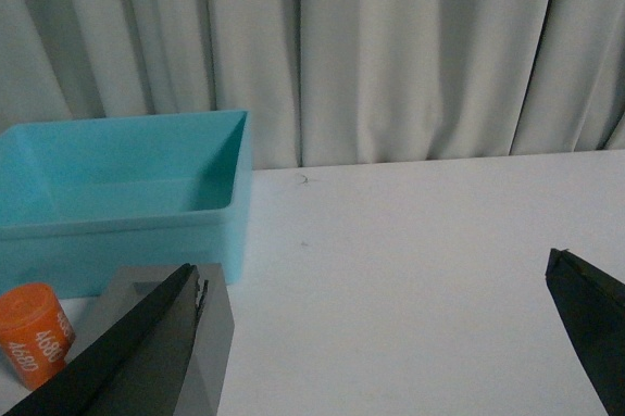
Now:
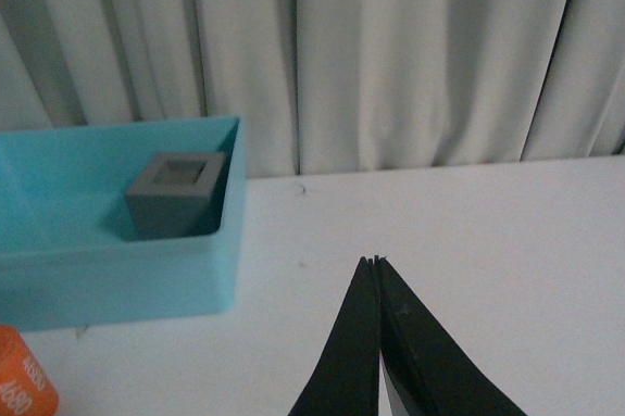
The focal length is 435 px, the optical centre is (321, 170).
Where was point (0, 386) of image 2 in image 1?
[38, 334]
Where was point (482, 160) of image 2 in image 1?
[473, 154]
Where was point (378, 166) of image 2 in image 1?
[376, 159]
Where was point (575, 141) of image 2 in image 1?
[560, 137]
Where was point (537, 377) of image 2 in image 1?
[518, 340]
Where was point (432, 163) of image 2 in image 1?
[426, 156]
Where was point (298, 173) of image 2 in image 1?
[300, 165]
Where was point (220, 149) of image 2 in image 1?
[228, 140]
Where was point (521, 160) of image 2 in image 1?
[510, 154]
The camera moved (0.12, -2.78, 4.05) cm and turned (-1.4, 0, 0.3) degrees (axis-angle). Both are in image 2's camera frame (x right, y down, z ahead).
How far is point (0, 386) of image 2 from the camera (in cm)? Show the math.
In image 1: (38, 334)
Lens distortion: small
Corrected for the turn = (38, 334) rotated by (1.4, 0, -0.3) degrees = (41, 323)
Parallax in y = 323 - 386 = -63 px
Pixels from centre = 323 - 170 = 153 px
Depth = (focal length · move down - pixels from centre · move ahead) / parallax = (435 · (-2.78) - 153 · 4.05) / (-63) = (-1209.3 - 619.65) / (-63) = -1828.95 / (-63) = 29.0 cm
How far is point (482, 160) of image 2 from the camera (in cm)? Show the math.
In image 1: (473, 154)
Lens distortion: small
Corrected for the turn = (473, 154) rotated by (1.4, 0, -0.3) degrees = (473, 143)
Parallax in y = 143 - 160 = -17 px
Pixels from centre = 143 - 170 = -27 px
Depth = (focal length · move down - pixels from centre · move ahead) / parallax = (435 · (-2.78) - (-27) · 4.05) / (-17) = (-1209.3 - (-109.35)) / (-17) = -1099.95 / (-17) = 64.7 cm
